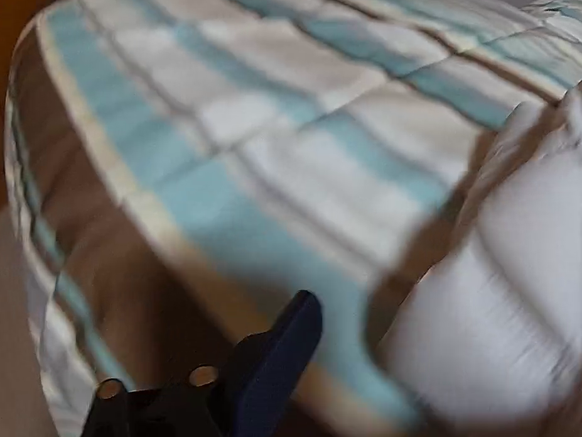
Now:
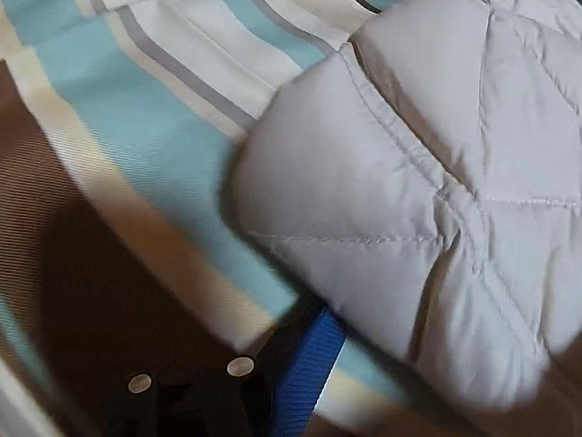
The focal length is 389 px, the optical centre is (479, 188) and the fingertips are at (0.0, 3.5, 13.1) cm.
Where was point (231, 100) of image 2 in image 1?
[358, 248]
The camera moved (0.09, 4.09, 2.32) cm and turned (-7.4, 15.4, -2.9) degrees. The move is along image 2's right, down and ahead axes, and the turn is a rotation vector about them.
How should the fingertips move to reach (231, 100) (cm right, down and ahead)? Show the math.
Match in image 1: (358, 248)
Lens distortion: too large to triangulate
Estimated depth ≈ 14.5 cm
Right of the camera ≈ -11.1 cm
Down from the camera ≈ -3.9 cm
From the fingertips = (right, down, depth) - fingertips = (-11.1, -3.9, 14.5) - (0.0, 3.5, 13.1) = (-11.1, -7.4, 1.4) cm
Would the fingertips close on that exact spot? no
